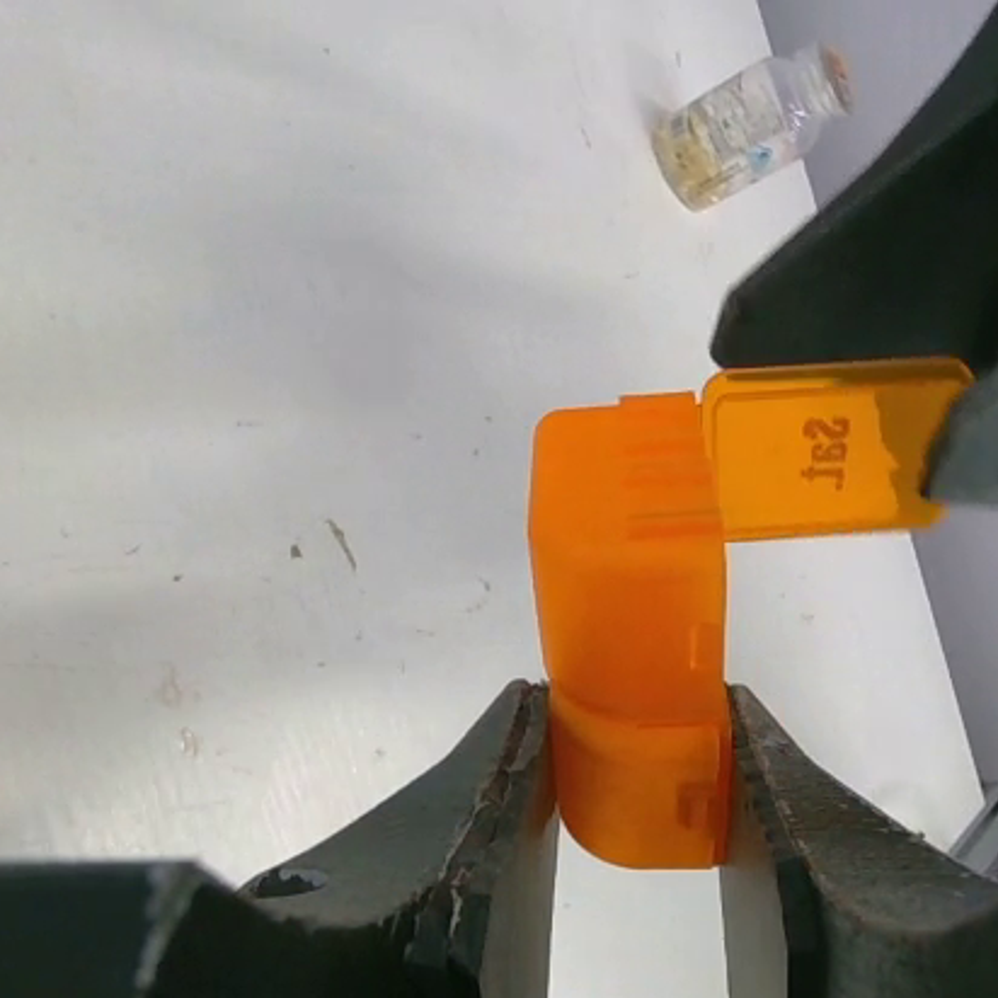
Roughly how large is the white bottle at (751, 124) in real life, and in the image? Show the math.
Actual span ≈ 9.9 cm
Opposite edges: (665, 171), (846, 73)
Apparent span = √((846 − 665)² + (171 − 73)²) = 206 px
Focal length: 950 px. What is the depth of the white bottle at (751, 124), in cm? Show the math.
Distance = focal length × actual span ÷ apparent span = 950 × 9.9 ÷ 206 = 45.7 cm
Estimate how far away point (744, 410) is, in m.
0.127
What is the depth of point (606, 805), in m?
0.118
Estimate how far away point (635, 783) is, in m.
0.116
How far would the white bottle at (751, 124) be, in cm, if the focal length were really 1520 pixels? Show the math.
Distance = focal length × actual span ÷ apparent span = 1520 × 9.9 ÷ 206 = 73.0 cm
